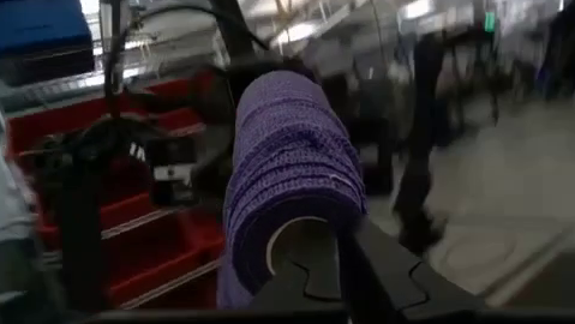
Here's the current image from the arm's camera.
The distance from the camera to point [183, 239] is 193 centimeters.
Point [337, 169] sits 10 centimeters from the camera.
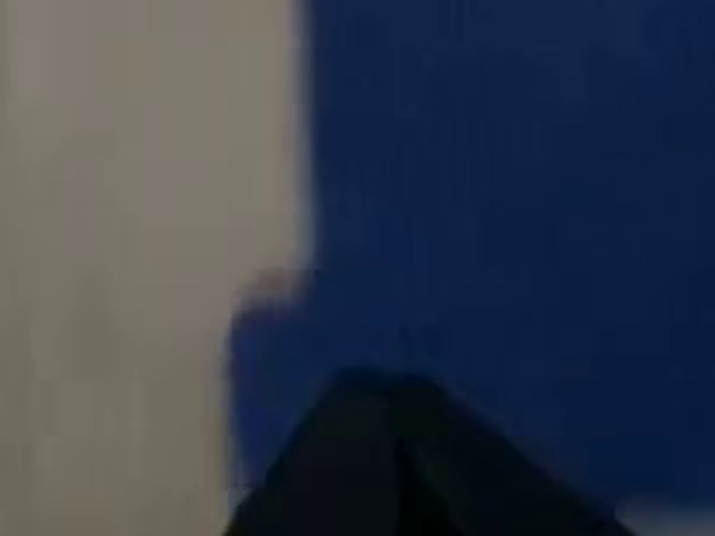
The distance from the camera to point [132, 171] is 18 centimeters.
Point [112, 278] sits 17 centimeters from the camera.
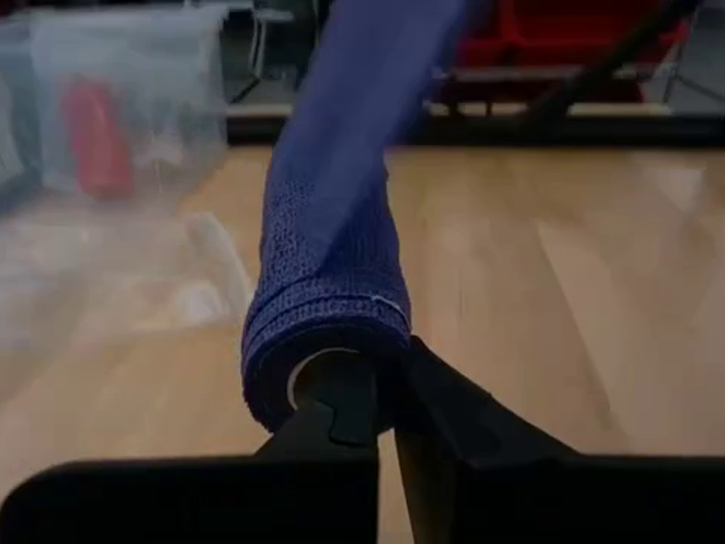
The distance from the camera to point [302, 216] is 12 centimeters.
Point [115, 222] sits 40 centimeters from the camera.
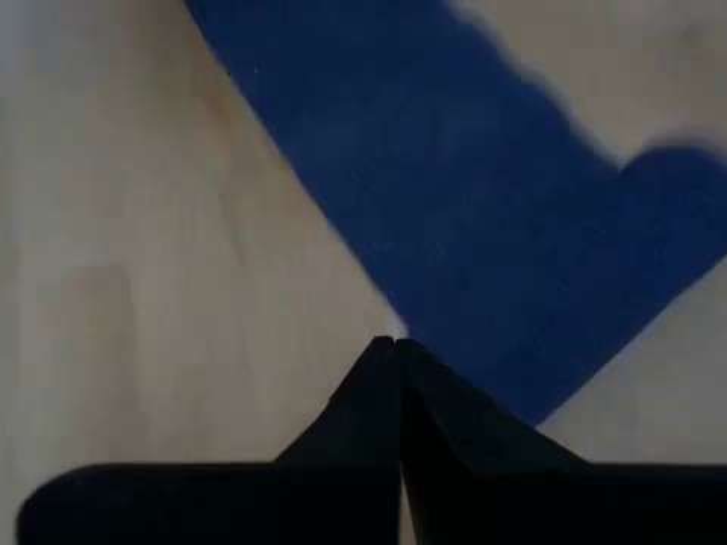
The distance from the camera to point [355, 282] is 16 centimeters.
Point [424, 406] sits 8 centimeters from the camera.
